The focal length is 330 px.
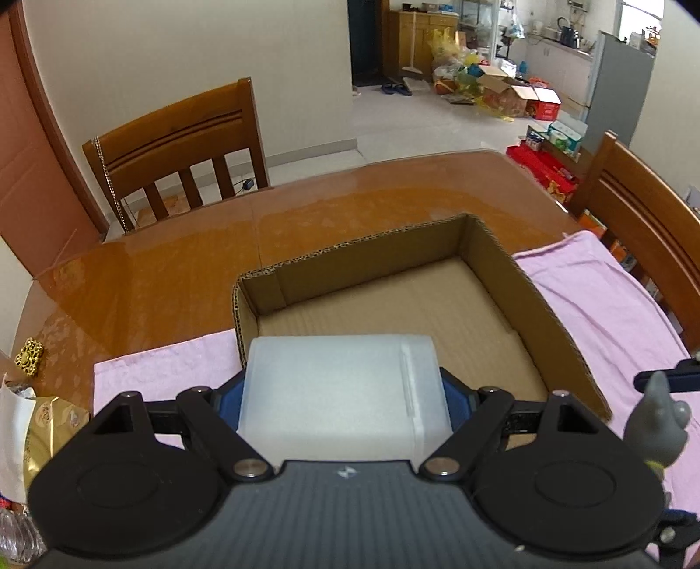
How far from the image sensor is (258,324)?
32.1 centimetres

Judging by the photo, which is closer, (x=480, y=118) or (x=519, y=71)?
(x=480, y=118)

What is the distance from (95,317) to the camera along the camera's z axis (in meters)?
0.35

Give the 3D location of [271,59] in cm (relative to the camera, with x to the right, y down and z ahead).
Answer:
(-41.3, -129.3, 142.1)

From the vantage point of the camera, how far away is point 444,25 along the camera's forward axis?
254.3 cm

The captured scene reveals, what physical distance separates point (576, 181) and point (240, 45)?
1.87 meters

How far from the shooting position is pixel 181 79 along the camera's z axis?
4.341ft

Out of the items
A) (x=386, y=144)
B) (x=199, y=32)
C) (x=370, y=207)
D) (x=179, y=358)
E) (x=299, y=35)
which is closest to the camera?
(x=179, y=358)

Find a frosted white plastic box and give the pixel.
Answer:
(346, 394)

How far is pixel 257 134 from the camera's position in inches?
24.38

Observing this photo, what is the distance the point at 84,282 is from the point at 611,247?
91.9cm

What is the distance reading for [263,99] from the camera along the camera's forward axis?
5.269 feet

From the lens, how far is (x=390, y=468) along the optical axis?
2.39 inches

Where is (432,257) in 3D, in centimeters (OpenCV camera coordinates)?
(9.7, -4.1, 35.5)

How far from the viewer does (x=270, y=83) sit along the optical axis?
1.54 meters

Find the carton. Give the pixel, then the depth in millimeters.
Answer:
[543,315], 249 millimeters

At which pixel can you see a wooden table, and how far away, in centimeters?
[175,258], 40.9 centimeters

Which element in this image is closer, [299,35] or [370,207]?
[370,207]

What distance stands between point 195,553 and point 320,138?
7.169 ft

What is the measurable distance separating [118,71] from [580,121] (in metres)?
2.58
